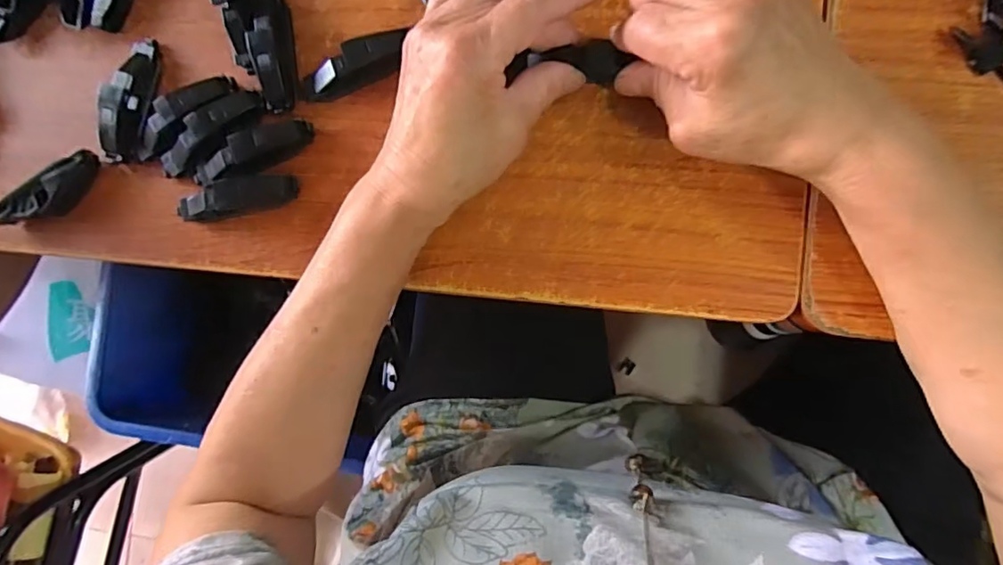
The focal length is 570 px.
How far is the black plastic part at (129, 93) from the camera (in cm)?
36.0
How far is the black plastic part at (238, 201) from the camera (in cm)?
35.1
